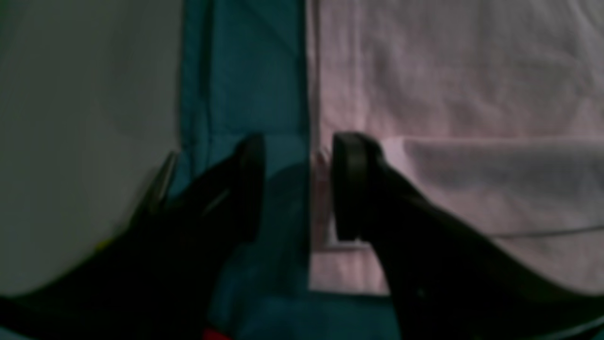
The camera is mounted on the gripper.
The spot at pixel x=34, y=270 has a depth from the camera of 200 mm.
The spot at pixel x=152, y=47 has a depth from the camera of 201 mm.
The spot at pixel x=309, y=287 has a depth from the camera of 152 mm.
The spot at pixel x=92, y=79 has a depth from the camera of 210 mm.
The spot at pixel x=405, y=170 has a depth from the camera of 146 mm.
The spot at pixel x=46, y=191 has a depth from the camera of 207 mm.
